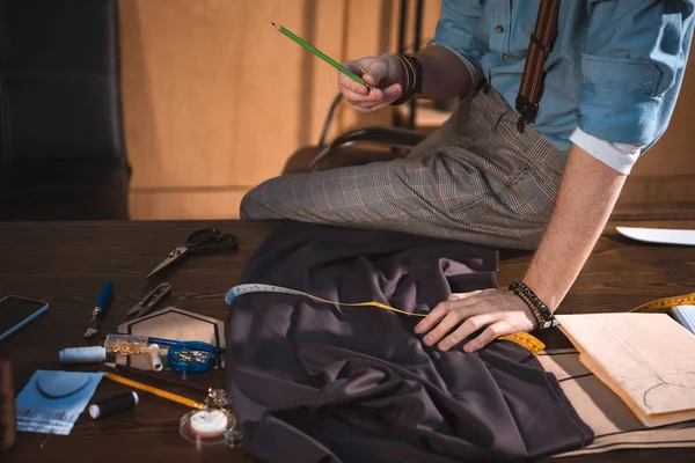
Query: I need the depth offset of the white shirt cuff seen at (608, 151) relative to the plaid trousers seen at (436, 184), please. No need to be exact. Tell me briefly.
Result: Estimated -0.3 m.
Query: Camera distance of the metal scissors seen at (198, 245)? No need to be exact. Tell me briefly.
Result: 2.2 m, roughly.
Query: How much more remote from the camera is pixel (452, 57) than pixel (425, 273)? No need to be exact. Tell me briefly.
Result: by 0.3 m
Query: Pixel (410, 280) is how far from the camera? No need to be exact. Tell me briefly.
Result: The depth is 2.0 m.
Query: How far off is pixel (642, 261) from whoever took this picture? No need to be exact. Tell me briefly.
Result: It's about 2.3 m away.
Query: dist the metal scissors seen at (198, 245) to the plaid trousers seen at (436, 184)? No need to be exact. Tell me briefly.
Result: Somewhere around 0.5 m.
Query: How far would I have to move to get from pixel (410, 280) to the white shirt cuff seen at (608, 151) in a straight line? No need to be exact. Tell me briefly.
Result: Around 0.4 m, point to point.
